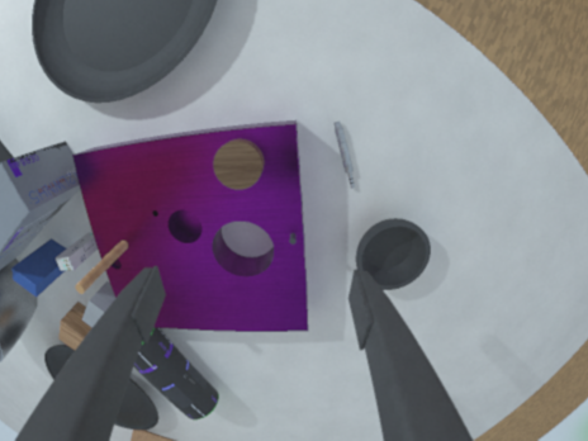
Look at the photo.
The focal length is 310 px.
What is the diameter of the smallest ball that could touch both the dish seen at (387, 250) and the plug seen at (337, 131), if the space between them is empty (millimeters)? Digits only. 34
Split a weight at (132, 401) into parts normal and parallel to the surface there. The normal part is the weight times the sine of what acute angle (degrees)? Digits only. 90
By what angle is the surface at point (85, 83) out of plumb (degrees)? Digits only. 56
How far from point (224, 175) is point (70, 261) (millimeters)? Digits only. 163
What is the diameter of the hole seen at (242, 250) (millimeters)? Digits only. 48
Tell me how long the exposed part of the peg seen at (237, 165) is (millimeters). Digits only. 11
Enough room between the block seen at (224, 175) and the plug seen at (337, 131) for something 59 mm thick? No
